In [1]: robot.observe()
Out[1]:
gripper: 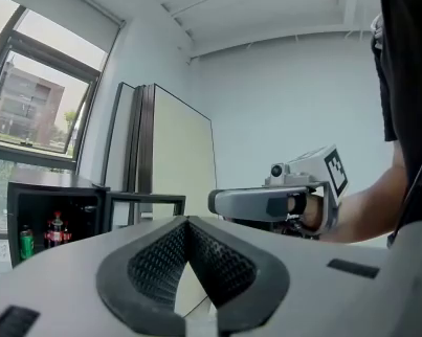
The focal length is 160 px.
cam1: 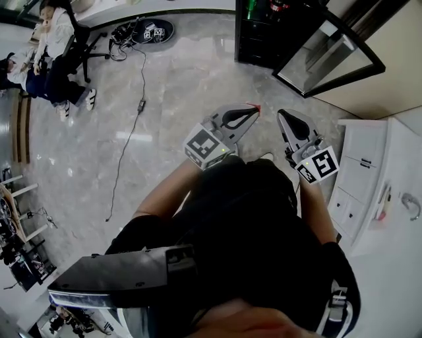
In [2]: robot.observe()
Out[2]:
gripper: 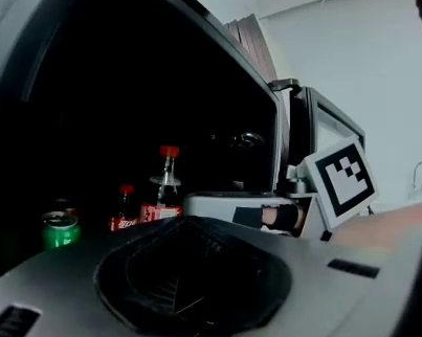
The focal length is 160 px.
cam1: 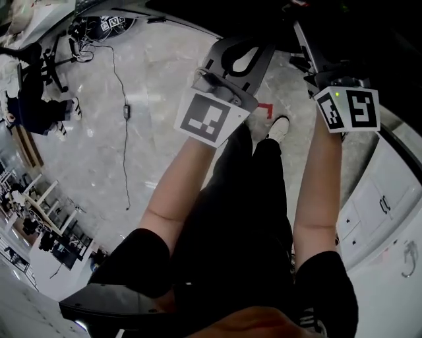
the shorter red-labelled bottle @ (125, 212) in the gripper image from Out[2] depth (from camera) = 28.0 centimeters.
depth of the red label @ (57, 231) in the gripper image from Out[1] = 53.6 centimeters.
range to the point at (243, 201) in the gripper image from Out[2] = 14.5 centimeters.
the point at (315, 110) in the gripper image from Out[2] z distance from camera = 24.1 centimeters.
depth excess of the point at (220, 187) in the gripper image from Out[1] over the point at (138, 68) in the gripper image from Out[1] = 51.5 centimeters.
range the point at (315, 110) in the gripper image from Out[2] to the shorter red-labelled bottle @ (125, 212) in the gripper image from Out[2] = 39.3 centimeters.
